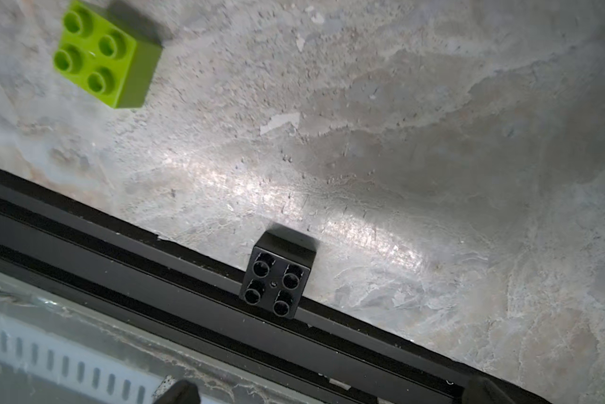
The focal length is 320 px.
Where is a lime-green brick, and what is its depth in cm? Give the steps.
Pixel: (104, 57)
Edges: (83, 89), (124, 25)
Apparent size = √((124 - 83)² + (89 - 25)²) = 76 px
Real size ≈ 3.3 cm
Distance = focal length · real size / apparent size = 320 · 3.3 / 76 = 13.9 cm
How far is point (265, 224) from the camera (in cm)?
18.7
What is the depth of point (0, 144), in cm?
18.2
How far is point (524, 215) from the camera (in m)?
0.177
